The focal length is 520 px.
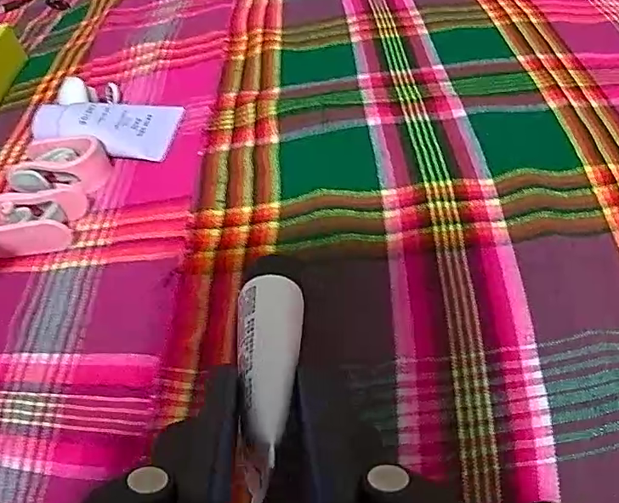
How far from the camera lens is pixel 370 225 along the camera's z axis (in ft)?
0.556

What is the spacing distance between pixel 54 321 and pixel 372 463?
129mm

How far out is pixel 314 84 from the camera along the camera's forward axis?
0.228 metres

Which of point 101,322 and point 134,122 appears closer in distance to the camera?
point 101,322

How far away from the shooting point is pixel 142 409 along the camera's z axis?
0.140 meters

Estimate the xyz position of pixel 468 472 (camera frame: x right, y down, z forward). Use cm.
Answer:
(3.9, 5.3, 11.4)

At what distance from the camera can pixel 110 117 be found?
8.63 inches

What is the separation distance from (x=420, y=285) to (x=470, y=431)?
47mm

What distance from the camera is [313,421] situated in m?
0.098

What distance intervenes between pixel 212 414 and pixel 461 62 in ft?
0.637

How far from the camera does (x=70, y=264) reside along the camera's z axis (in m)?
0.183

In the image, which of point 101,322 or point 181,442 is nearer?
point 181,442

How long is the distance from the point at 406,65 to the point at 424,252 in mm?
110

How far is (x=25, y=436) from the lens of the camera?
13.9 centimetres

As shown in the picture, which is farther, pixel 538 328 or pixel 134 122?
pixel 134 122

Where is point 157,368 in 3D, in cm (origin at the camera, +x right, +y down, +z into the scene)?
(-4.5, 3.5, 14.8)

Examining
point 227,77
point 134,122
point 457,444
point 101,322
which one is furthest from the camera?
point 227,77

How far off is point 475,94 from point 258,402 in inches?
6.27

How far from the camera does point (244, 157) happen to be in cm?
20.3

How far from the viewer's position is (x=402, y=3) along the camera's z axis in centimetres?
26.9

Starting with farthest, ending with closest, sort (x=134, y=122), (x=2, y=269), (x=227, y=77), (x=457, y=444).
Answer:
(x=227, y=77) > (x=134, y=122) > (x=2, y=269) > (x=457, y=444)

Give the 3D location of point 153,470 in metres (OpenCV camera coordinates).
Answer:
(-0.025, 0.036, 0.078)

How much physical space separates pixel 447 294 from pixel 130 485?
10.4 cm
